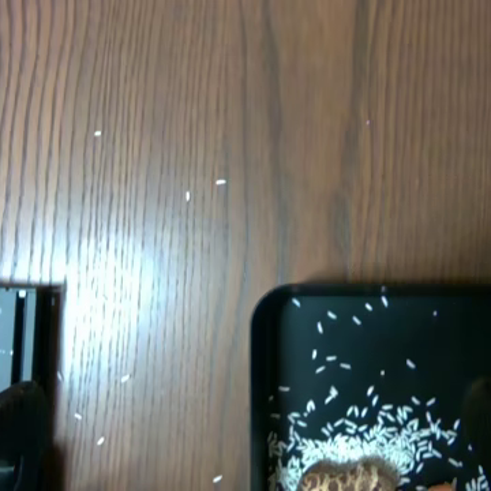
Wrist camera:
Distance of the black tray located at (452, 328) from the gripper fingertips, in mm? A rough figure will do.

approx. 231 mm

